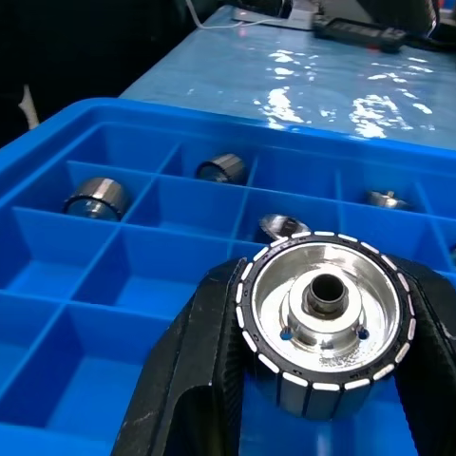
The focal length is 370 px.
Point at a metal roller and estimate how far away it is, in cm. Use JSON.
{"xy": [326, 318], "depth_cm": 7.1}
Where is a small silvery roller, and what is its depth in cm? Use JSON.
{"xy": [100, 199], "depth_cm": 19.6}
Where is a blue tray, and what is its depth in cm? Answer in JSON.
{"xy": [65, 325], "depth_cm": 13.5}
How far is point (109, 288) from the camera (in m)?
0.17
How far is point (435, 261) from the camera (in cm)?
20.3
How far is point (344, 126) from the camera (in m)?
0.41
